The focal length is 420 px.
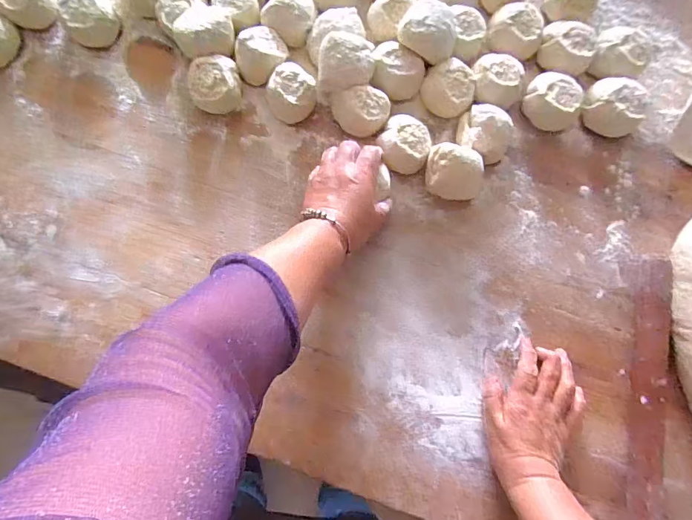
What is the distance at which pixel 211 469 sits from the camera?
0.208 meters

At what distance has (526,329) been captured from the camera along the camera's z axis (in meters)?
0.513

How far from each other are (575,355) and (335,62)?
456 mm

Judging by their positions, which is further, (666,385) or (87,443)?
(666,385)

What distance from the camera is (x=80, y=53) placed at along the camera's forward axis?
0.559 m

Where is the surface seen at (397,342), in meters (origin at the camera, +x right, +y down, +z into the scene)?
(0.063, 0.100, 0.511)

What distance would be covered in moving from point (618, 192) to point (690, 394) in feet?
0.826

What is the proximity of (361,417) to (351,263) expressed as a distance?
7.19 inches

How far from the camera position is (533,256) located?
20.77 inches

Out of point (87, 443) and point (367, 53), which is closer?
point (87, 443)

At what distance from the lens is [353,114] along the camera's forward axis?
522 millimetres

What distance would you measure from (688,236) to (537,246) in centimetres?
17.1

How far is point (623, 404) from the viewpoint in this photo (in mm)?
496

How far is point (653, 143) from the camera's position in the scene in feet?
1.798

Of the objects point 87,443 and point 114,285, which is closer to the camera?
point 87,443

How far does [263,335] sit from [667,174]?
0.547m

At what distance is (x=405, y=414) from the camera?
49.6 centimetres

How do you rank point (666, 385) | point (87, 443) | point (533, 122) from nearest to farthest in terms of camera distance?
point (87, 443) < point (666, 385) < point (533, 122)

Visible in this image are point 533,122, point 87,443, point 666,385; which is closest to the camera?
point 87,443

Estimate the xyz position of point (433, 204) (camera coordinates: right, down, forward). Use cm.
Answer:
(11.0, -7.0, 53.3)

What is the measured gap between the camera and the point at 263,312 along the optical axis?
314mm

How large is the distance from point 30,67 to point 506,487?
30.48 inches

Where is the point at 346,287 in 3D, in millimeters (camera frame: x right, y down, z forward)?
(0, 34, 515)
